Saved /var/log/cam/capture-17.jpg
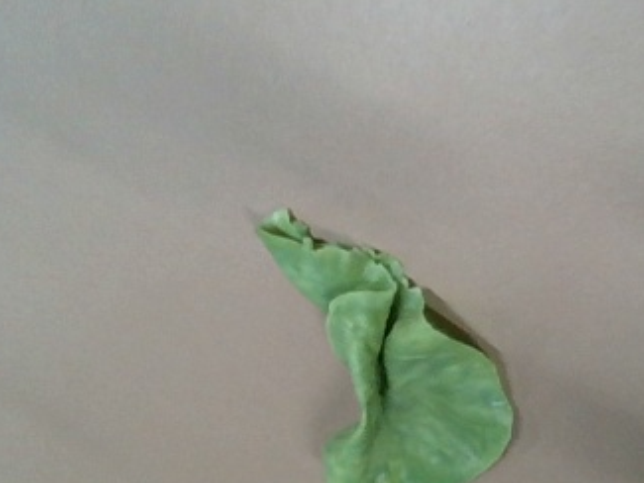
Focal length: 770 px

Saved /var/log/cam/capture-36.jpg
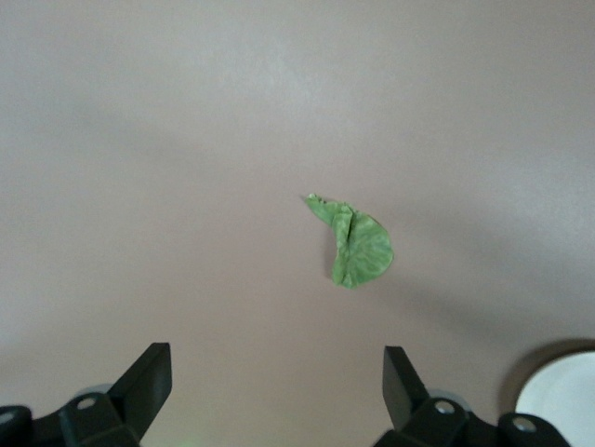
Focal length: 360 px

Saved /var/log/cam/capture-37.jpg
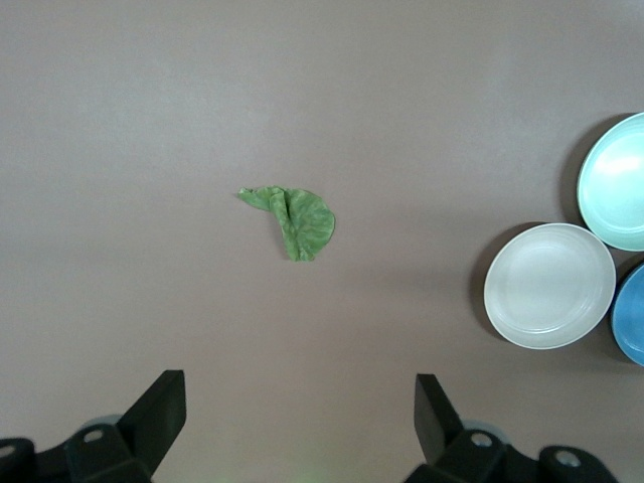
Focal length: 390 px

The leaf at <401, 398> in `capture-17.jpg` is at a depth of 0.334 metres.
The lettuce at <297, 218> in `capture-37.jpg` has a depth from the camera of 0.571 metres.
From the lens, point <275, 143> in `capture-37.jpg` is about 0.558 metres away.
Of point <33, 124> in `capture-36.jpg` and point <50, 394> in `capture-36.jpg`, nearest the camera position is point <33, 124> in `capture-36.jpg`.
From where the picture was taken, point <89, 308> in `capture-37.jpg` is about 0.607 metres away.
